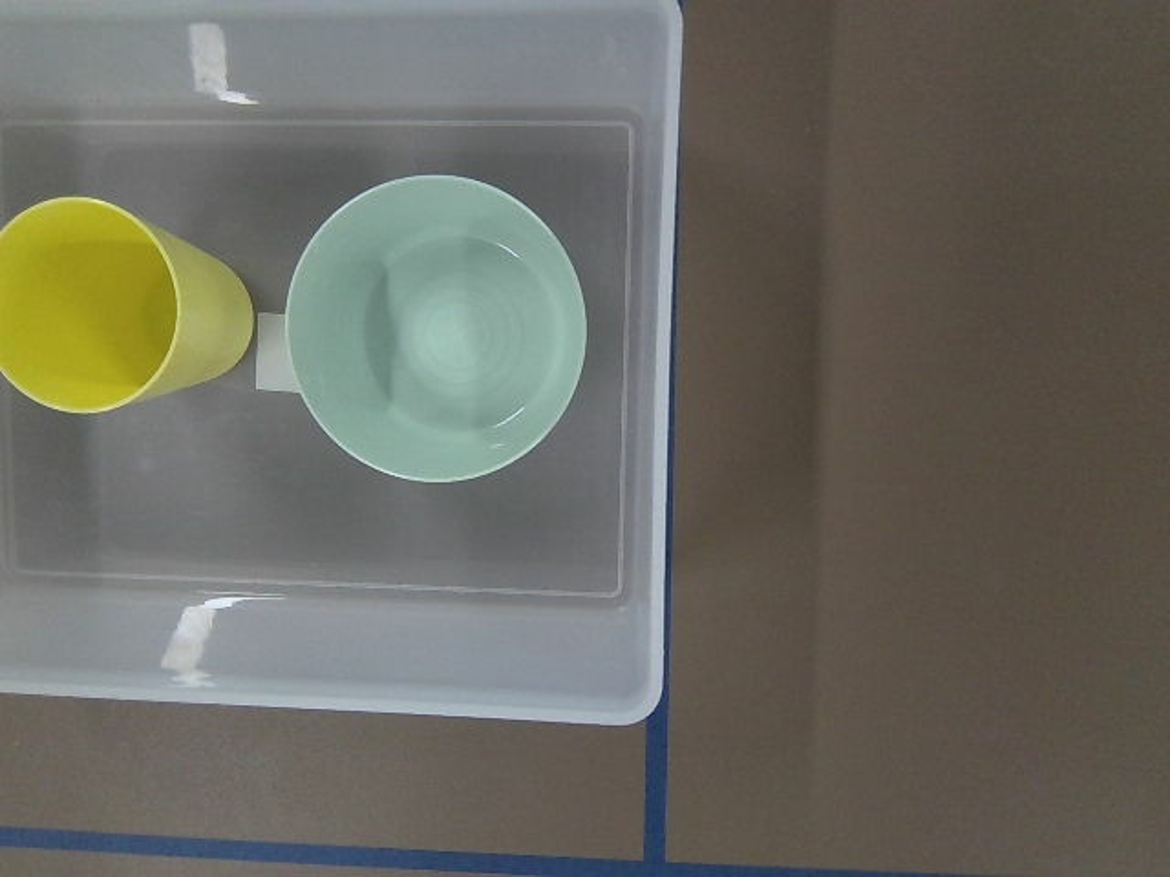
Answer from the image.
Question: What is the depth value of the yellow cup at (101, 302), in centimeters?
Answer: About 35.9 centimeters from the camera.

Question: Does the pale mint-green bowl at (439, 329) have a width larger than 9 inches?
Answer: No

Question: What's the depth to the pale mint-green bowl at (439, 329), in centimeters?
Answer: It's about 38.2 centimeters away.

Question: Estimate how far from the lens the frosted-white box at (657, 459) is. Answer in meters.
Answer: The camera is 0.283 meters from the frosted-white box at (657, 459).

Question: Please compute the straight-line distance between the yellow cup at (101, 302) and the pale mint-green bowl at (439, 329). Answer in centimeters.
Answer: It comes to 14.2 centimeters.

